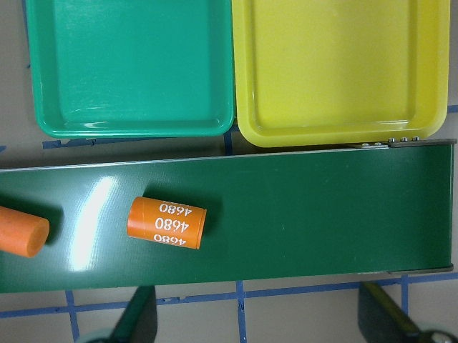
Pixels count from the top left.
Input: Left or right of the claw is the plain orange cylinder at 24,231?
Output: left
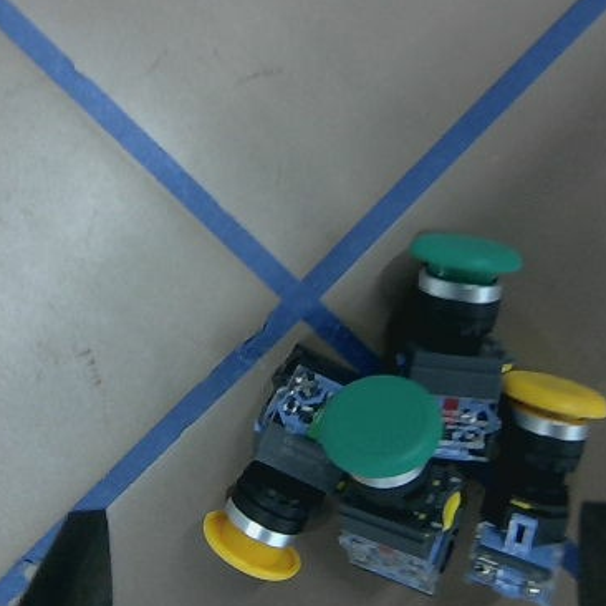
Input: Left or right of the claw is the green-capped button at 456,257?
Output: right
